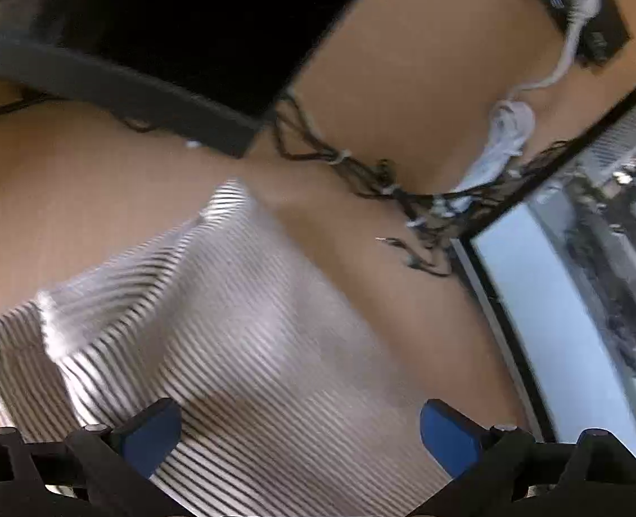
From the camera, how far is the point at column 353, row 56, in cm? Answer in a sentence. Relative to the camera, the point at column 353, row 56 sits at a depth of 34.0 cm.
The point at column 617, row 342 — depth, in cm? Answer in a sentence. The point at column 617, row 342 has a depth from the camera of 31.9 cm.
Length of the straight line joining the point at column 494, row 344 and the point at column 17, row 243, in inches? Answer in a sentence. As the crow flies, the point at column 494, row 344 to the point at column 17, row 243 is 17.6 in.
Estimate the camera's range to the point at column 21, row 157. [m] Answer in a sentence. The z-distance from the camera to the point at column 21, row 157 is 0.183 m.
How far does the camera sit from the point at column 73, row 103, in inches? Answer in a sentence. Seen from the camera, the point at column 73, row 103 lies at a depth of 9.3 in.
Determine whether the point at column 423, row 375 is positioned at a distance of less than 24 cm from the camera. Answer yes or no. no
